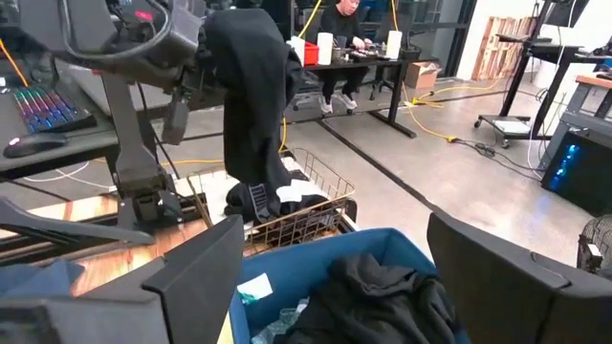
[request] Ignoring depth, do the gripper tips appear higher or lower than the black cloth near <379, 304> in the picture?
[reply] higher
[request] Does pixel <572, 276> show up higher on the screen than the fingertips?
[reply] no
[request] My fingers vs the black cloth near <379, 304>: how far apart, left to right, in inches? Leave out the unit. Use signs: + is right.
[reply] 3
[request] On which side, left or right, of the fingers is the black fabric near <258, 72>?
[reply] left
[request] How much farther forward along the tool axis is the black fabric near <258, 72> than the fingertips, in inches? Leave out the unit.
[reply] 12
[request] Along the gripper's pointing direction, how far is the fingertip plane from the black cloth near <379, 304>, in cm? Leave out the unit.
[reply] 21
